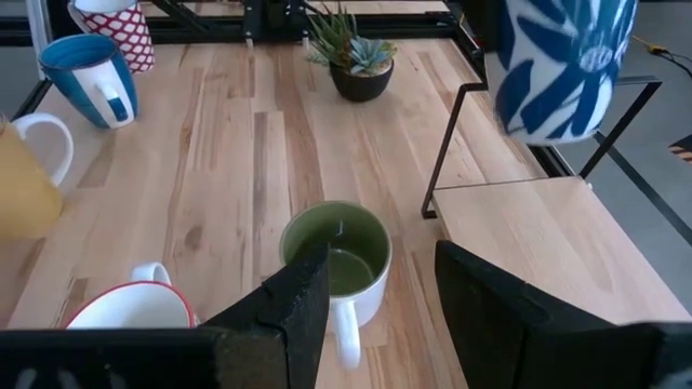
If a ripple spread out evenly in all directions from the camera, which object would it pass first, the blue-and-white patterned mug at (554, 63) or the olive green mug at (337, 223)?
The blue-and-white patterned mug
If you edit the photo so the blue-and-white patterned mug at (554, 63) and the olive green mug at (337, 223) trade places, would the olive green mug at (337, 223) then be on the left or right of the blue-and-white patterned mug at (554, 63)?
Right
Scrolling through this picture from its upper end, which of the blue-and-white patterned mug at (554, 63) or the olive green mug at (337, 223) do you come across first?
The blue-and-white patterned mug
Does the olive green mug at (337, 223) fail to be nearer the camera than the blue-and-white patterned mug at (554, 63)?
Yes
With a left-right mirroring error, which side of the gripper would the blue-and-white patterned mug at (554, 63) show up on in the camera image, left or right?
Left
